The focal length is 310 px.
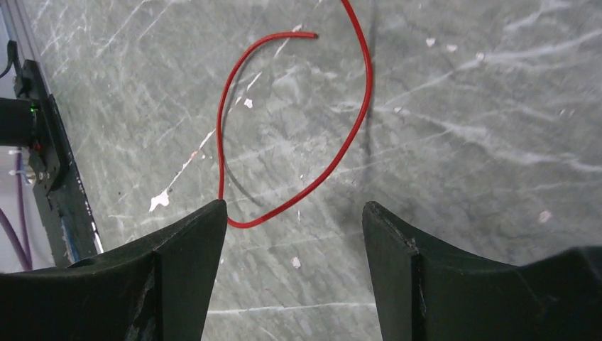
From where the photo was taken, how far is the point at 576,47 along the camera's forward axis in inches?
4.76

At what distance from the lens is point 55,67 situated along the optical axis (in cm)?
40.9

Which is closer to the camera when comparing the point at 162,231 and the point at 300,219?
the point at 162,231

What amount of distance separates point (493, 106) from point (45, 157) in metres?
0.504

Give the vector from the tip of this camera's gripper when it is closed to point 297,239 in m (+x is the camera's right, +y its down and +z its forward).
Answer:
(0.000, 0.025, 0.045)

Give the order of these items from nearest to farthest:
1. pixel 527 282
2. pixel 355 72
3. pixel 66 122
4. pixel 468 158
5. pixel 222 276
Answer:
pixel 527 282 < pixel 468 158 < pixel 355 72 < pixel 222 276 < pixel 66 122

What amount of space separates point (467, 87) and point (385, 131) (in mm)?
43

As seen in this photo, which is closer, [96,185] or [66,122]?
[96,185]

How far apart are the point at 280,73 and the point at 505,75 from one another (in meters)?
0.126

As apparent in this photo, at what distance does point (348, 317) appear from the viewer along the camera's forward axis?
175 mm

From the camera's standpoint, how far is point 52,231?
40.3 centimetres

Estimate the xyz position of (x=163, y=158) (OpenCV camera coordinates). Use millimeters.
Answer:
(-127, -10, 272)

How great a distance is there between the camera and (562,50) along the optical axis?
0.123 m

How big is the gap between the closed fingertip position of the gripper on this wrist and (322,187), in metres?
0.039

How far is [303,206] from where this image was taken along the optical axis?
0.191m

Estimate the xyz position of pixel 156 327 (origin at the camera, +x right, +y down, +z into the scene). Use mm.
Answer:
(-39, 41, 79)

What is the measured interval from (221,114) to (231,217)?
0.253 feet

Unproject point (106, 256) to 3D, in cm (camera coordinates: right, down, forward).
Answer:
(-5.4, 2.3, 8.2)

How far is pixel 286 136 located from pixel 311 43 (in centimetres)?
5.9

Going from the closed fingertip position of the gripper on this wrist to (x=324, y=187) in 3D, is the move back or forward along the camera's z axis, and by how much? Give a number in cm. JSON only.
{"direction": "forward", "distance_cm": 3.4}

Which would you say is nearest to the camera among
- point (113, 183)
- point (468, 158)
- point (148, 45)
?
point (468, 158)

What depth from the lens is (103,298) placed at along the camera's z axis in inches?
2.31

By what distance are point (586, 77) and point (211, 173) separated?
22.2 centimetres

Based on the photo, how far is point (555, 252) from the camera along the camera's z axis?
12.4 cm

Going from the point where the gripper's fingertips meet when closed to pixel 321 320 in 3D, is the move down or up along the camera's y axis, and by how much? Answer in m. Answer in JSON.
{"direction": "down", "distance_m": 0.073}

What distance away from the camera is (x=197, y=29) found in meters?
0.247

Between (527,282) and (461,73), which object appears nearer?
(527,282)
